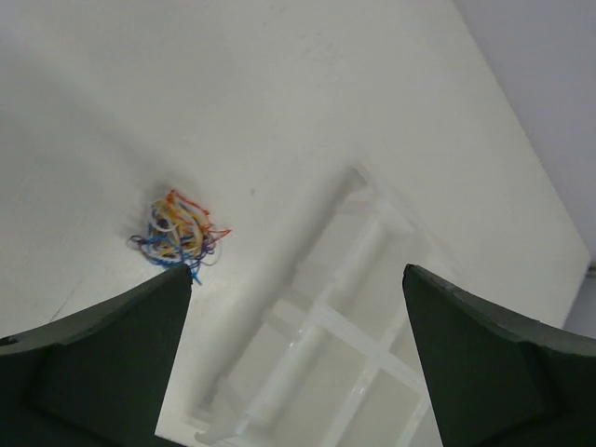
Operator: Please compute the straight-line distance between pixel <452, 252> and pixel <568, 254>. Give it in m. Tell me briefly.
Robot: My estimate is 0.40 meters.
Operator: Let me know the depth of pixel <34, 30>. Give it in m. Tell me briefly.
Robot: Maybe 0.30 meters.
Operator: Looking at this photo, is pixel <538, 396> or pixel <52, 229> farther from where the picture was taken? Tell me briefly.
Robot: Pixel <52, 229> lies farther out.
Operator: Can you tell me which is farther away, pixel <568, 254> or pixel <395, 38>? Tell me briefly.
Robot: Probably pixel <568, 254>.
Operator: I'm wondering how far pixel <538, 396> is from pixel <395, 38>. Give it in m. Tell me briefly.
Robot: That's roughly 0.52 meters.
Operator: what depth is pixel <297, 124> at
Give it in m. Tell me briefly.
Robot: Maybe 0.43 meters.
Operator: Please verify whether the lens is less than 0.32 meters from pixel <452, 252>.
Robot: No.
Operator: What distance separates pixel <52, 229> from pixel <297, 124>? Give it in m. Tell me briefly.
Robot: Somewhere around 0.27 meters.
